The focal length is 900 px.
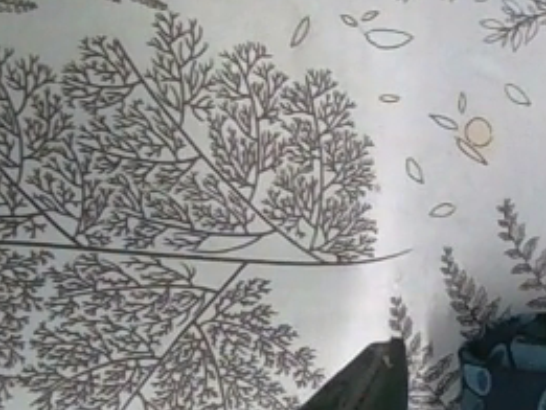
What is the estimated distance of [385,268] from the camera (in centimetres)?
21.9

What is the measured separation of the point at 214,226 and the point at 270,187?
0.051ft

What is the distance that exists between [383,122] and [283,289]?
0.046 metres

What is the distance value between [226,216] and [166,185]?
1.5 centimetres

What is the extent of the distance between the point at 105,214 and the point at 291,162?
4.2cm

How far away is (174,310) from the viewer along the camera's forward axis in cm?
21.0

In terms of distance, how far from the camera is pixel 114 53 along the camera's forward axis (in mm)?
204

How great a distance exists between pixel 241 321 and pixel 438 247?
5.0cm

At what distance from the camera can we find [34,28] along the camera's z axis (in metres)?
0.201

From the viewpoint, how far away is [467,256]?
8.75 inches

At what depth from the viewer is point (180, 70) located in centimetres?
20.7

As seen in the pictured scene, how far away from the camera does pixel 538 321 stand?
21.9 cm

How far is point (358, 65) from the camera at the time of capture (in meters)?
0.214

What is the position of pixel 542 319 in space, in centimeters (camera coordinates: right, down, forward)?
(6.8, 2.9, 22.0)

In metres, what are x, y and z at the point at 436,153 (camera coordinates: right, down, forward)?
(0.040, -0.013, 0.219)

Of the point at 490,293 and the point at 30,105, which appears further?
the point at 490,293

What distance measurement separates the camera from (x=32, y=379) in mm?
206

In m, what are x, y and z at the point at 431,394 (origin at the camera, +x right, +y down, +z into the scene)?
(0.040, 0.048, 0.223)

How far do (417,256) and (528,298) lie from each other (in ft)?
0.109
